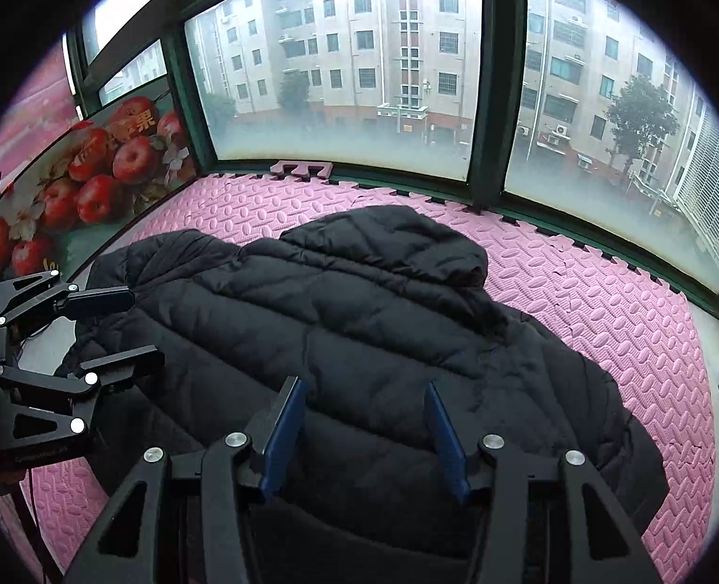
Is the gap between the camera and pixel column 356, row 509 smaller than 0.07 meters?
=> No
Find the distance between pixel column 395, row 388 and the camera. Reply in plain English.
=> The depth is 0.125 meters.
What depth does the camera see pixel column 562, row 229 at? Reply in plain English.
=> Its depth is about 0.334 meters.
